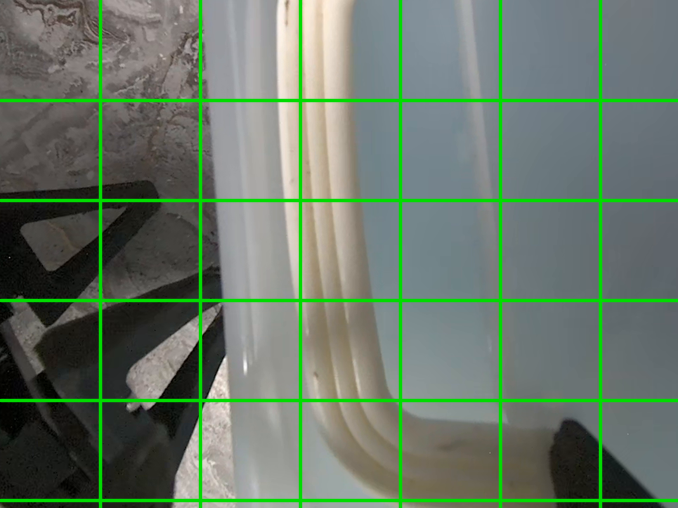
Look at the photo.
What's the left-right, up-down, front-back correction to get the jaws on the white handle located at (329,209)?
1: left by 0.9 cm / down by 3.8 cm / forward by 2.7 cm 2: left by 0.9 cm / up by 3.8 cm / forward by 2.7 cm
2
